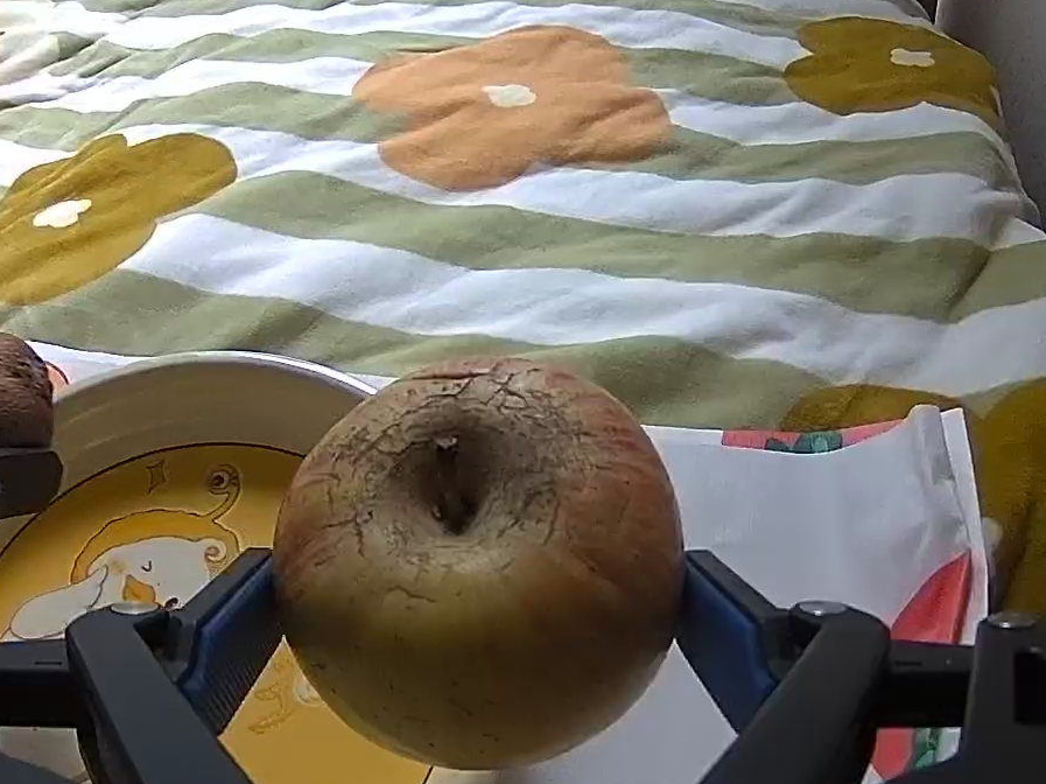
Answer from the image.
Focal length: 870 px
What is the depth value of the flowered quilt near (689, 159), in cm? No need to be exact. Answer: Estimated at 70 cm.
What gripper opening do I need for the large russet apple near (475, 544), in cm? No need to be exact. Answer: The large russet apple near (475, 544): about 6 cm.
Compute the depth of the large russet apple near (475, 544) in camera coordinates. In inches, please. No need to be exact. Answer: Estimated at 4 in.
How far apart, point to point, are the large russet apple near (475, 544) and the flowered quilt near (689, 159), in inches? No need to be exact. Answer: About 25 in.
